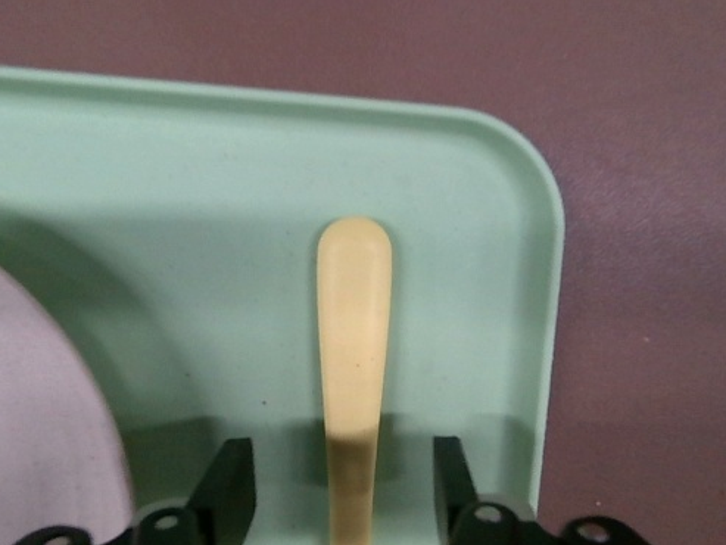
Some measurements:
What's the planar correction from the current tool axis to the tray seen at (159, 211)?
left: 5.5 cm, up: 7.3 cm
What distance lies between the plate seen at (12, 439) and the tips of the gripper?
roughly 10.0 cm
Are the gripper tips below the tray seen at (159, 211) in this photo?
yes
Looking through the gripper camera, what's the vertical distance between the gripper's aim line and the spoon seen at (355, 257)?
up: 6.0 cm
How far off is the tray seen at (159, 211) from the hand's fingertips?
roughly 9.3 cm
